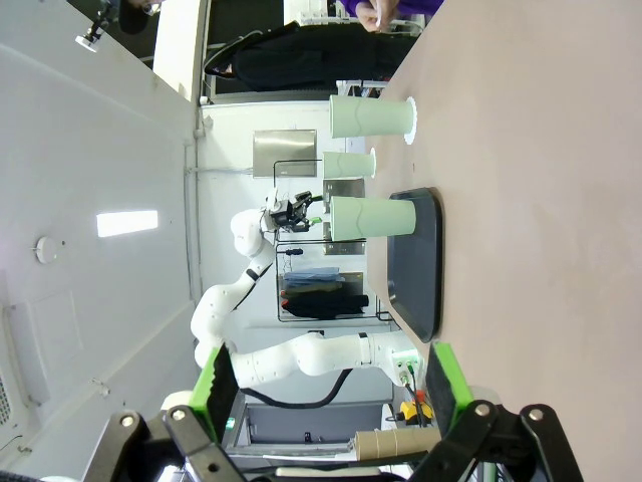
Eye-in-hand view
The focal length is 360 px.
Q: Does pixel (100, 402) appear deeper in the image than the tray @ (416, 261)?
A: Yes
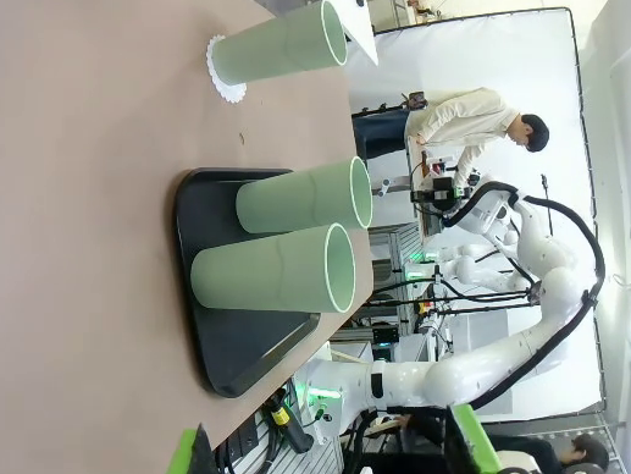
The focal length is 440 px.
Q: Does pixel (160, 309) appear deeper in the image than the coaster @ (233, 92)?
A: No
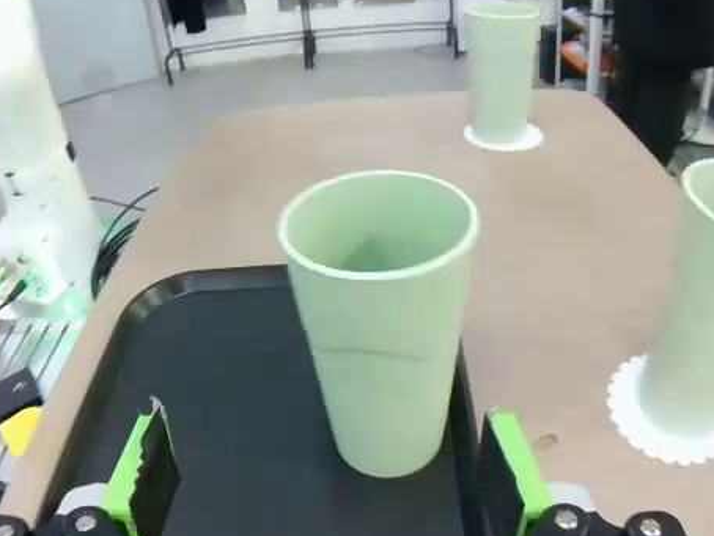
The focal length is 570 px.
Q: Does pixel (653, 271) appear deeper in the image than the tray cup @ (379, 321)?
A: Yes
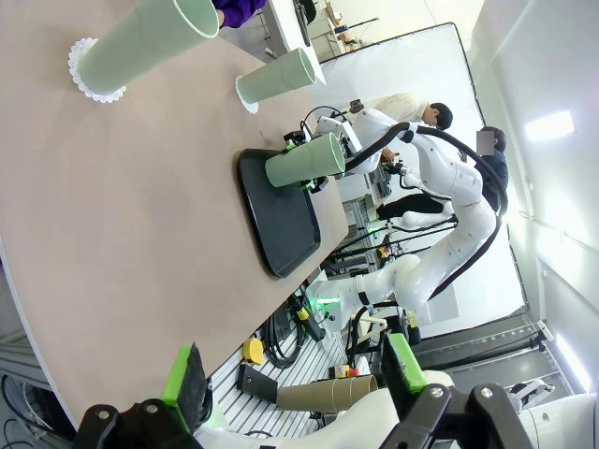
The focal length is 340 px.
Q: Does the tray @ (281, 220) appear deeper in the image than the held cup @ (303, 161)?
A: Yes
